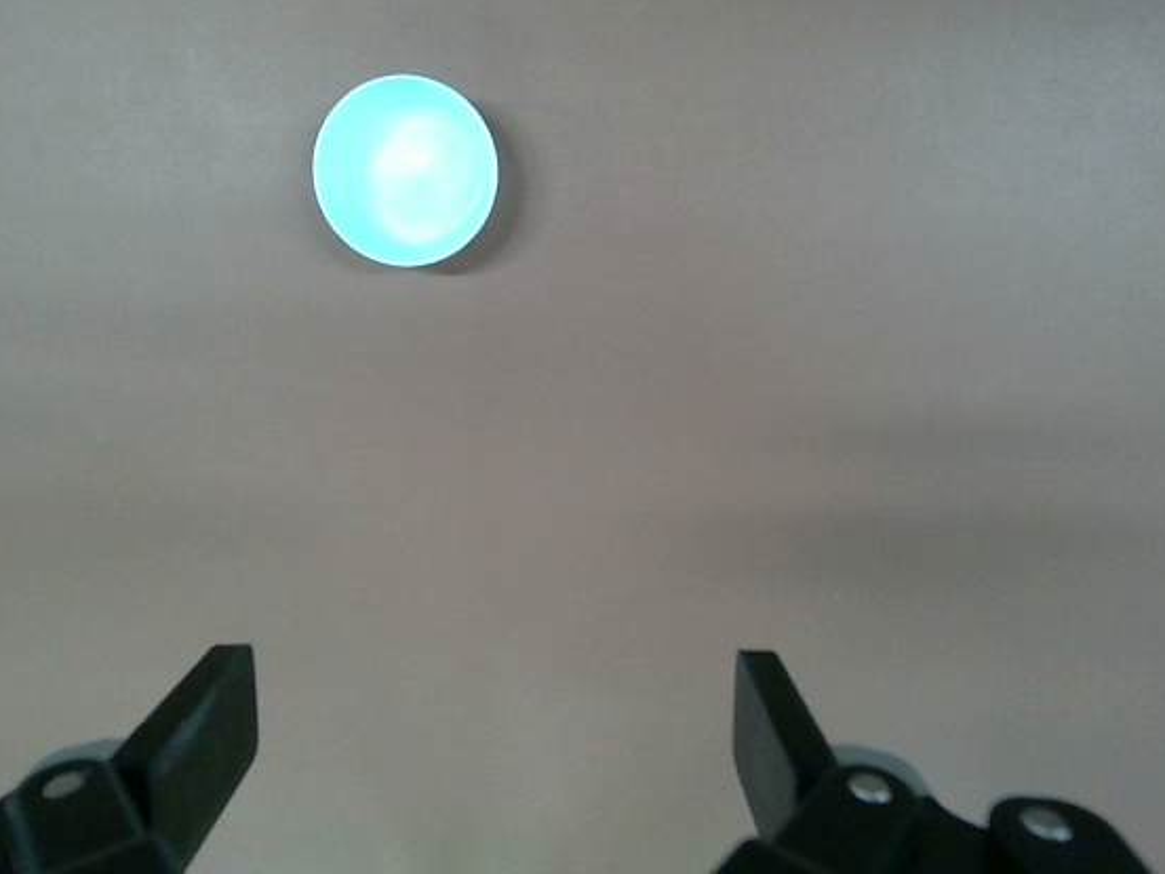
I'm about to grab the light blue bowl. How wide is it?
about 4.7 in
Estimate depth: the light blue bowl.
about 21.7 in
